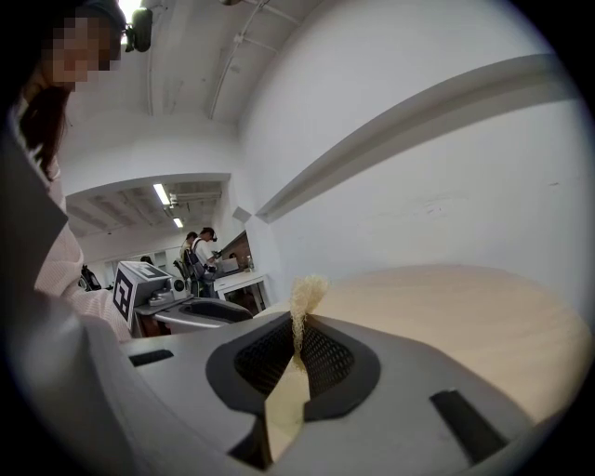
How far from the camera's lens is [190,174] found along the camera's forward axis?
1330 mm

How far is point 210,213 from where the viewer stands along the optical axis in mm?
4680

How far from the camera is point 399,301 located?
367 millimetres

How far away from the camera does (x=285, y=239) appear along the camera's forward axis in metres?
1.42

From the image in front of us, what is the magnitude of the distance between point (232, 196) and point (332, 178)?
1337 mm

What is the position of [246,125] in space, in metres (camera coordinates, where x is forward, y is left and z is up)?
(1.441, 0.663, 1.461)

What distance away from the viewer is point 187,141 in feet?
4.21

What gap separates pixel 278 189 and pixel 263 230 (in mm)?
653

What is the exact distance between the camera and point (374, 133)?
550 millimetres

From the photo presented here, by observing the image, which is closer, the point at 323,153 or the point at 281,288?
the point at 323,153

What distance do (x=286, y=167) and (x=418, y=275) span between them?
1.05 metres

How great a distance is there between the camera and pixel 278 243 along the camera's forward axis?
1551 mm

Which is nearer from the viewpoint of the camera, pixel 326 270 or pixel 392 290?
pixel 392 290

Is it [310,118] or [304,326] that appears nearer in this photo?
[304,326]

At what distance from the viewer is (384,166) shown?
23.53 inches

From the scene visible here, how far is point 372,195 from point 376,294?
505 mm

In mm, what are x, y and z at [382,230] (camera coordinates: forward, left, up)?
(675, -445, 51)
